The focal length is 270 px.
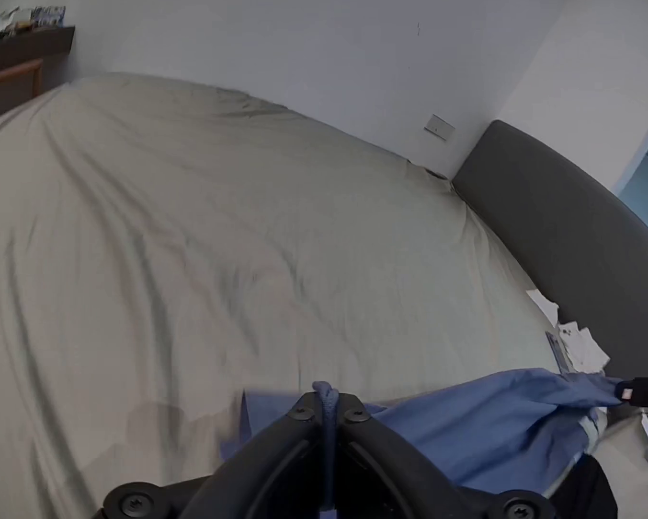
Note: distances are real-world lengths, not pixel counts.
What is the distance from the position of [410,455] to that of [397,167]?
122.2 cm

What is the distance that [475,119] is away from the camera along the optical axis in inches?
49.50

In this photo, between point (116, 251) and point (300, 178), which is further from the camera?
point (300, 178)

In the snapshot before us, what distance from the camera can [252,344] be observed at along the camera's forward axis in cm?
27.0

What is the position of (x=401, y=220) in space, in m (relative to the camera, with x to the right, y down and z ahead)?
(0.202, -0.102, 0.689)

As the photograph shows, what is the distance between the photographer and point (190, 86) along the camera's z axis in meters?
0.937

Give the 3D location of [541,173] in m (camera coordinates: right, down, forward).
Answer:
(0.941, -0.391, 0.902)

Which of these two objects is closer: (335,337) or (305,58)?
(335,337)

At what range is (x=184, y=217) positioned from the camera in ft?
1.197

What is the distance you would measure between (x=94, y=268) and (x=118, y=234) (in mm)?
63

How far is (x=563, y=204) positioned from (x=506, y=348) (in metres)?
0.769

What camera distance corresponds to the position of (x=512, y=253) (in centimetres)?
100.6

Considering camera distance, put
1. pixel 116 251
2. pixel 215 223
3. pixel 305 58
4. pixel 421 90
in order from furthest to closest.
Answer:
pixel 421 90 > pixel 305 58 > pixel 215 223 > pixel 116 251

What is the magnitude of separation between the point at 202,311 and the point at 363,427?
0.796ft

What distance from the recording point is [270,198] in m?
0.498

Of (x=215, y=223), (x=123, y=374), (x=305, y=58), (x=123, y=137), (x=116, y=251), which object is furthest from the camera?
(x=305, y=58)

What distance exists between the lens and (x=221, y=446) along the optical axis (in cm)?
18.1

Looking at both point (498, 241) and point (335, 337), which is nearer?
point (335, 337)

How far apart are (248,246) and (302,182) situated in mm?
283

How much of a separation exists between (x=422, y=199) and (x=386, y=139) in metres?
0.563

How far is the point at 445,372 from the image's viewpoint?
0.352 m

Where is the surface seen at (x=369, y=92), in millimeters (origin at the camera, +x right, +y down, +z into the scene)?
(207, -805, 1146)

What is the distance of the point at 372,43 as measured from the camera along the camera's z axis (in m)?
0.982
